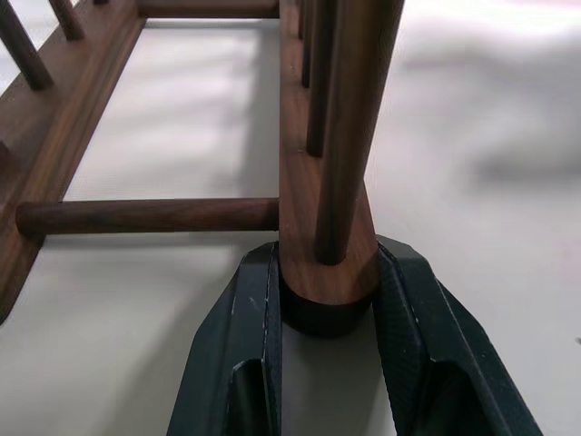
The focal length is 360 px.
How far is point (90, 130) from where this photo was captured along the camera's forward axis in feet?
0.481

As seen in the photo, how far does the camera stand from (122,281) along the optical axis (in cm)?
10.3

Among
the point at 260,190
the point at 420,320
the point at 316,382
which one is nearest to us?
the point at 420,320

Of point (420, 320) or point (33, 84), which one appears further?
point (33, 84)

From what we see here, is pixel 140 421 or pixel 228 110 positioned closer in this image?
pixel 140 421

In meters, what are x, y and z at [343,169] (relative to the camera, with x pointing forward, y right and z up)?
(0.063, 0.009, 0.009)

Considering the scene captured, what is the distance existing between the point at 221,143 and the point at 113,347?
8.3 cm

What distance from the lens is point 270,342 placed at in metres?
0.064

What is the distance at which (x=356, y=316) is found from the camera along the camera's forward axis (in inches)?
3.25

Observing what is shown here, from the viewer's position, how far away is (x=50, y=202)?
0.334 feet

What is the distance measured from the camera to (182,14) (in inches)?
7.94

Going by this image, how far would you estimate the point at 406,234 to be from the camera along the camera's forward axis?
0.114 meters

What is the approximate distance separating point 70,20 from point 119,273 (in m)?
0.117

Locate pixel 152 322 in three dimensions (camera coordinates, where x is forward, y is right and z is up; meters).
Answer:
(0.095, -0.037, -0.027)

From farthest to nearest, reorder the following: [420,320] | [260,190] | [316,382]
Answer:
[260,190], [316,382], [420,320]

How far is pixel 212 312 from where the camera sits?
67 millimetres

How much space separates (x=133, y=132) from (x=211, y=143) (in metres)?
0.035

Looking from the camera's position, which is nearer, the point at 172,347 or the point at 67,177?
the point at 172,347

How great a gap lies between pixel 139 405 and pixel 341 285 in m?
0.054

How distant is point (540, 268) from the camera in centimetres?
10.7

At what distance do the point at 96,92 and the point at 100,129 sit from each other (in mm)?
15

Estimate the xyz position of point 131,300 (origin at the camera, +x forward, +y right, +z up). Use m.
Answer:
(0.099, -0.044, -0.022)
